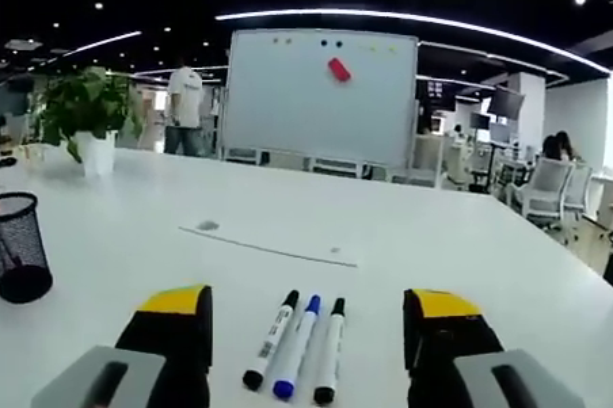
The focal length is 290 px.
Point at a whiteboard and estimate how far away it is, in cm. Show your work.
Location: (288, 105)
Edge pixels: (313, 156), (328, 30)
Size in pixels = √((328 − 313)² + (156 − 30)²) = 127 px
Real size ≈ 58.9 cm
Distance from the camera = focal length × real size / size in pixels = 290 × 58.9 / 127 = 134.5 cm
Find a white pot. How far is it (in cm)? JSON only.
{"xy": [95, 151], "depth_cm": 67.5}
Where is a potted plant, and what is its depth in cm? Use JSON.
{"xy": [86, 105], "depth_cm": 58.3}
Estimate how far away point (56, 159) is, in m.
0.869
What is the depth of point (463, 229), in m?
0.528
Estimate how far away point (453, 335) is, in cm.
6.8
